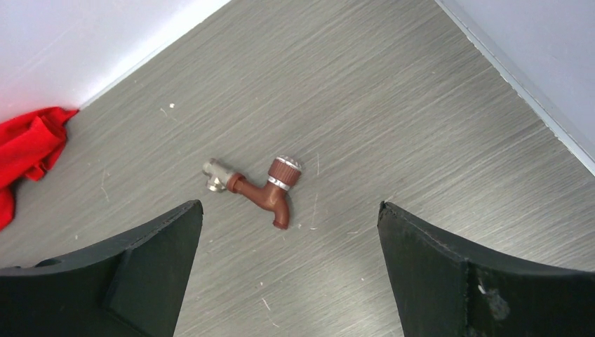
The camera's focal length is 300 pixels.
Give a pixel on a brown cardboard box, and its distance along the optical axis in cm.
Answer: Not in view.
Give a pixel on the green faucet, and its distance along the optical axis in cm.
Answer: No green faucet visible.
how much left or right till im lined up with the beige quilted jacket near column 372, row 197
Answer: No beige quilted jacket visible.
